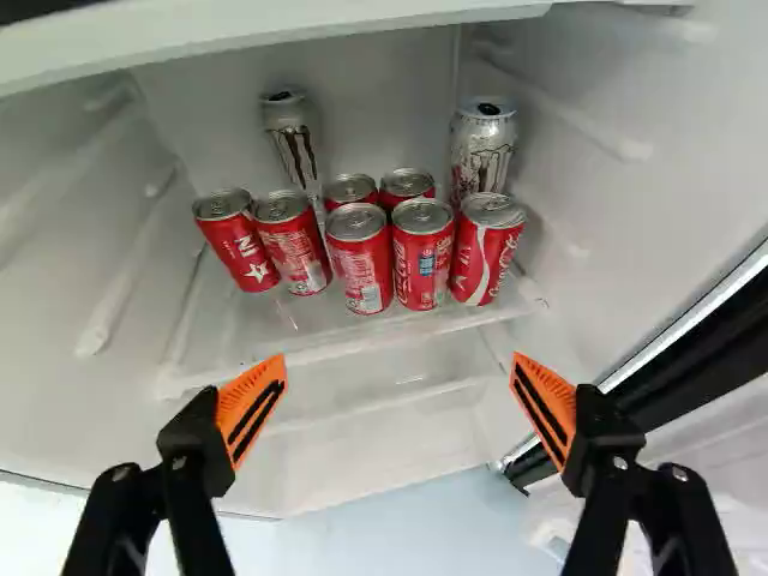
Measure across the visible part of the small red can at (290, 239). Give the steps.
True size ≈ 11.0 cm
Edge pixels: (276, 190), (307, 294)
Size in the image = √((307 - 276)² + (294 - 190)²) = 109 px
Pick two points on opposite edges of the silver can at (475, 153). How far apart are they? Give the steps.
True size ≈ 5.7 cm
Edge pixels: (451, 153), (513, 153)
Size in the image = 513 - 451 = 62 px
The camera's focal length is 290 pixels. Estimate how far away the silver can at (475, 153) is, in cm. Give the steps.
Distance = focal length × true size / size in the image = 290 × 5.7 / 62 = 26.7 cm
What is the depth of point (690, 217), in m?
0.16
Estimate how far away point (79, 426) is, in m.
0.19
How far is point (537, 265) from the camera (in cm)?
31.0
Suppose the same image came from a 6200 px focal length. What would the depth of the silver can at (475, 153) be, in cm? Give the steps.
Distance = focal length × true size / size in the image = 6200 × 5.7 / 62 = 570.0 cm
